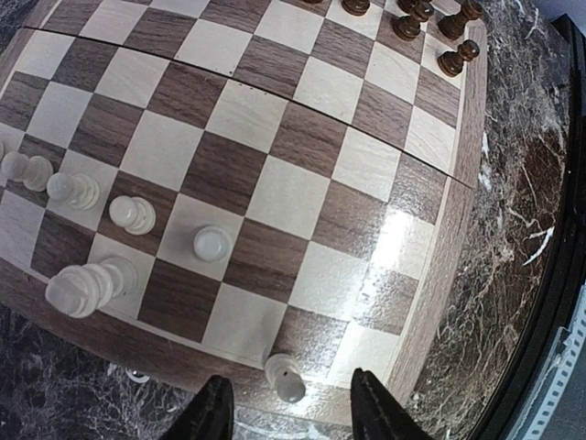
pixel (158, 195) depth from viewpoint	12.8 centimeters
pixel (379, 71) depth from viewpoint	15.0 centimeters
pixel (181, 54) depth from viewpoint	13.2 centimeters
